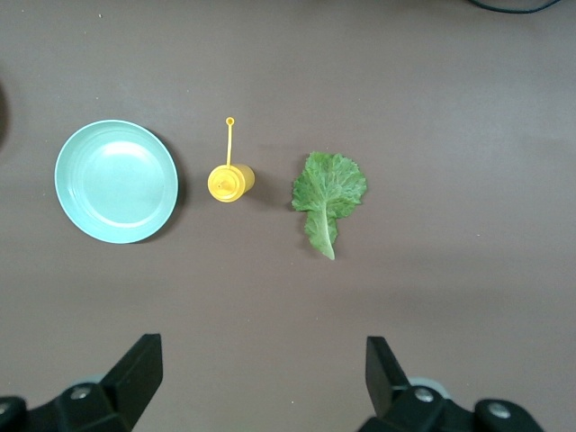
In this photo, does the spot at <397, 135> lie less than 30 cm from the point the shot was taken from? no
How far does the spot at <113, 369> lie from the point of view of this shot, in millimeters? 120 mm
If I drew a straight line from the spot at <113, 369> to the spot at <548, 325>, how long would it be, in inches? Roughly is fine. 29 in
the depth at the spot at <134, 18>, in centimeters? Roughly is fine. 54 cm
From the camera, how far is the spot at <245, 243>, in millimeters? 597 mm
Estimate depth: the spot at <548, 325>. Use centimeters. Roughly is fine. 62 cm
